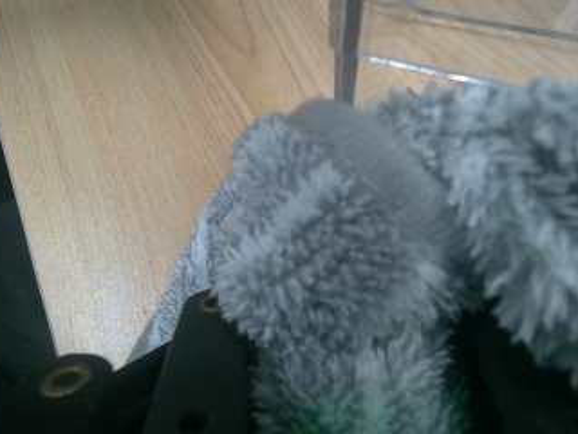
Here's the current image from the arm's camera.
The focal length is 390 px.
What's the z-distance of the surface at 344,264 from the camera?
6.8 cm

Now find how far the grey microfibre cloth @ 459,237 is from the surface at 121,270.
10.3 cm

In terms of depth, which comes first from the camera: the surface at 349,56 or the grey microfibre cloth @ 459,237?
The grey microfibre cloth @ 459,237

